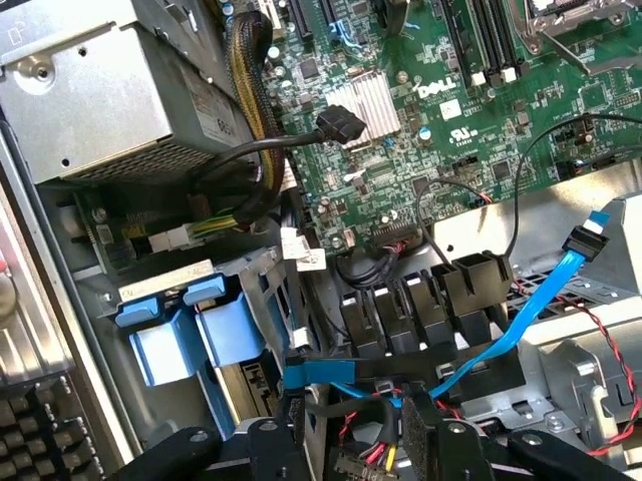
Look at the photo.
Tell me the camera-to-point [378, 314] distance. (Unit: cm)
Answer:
23.3
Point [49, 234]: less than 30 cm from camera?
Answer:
yep
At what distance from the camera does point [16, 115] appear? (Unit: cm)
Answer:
15.6
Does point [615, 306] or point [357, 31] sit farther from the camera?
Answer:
point [357, 31]
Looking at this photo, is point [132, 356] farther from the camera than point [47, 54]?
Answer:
yep
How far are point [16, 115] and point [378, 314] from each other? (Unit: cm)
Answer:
19.7
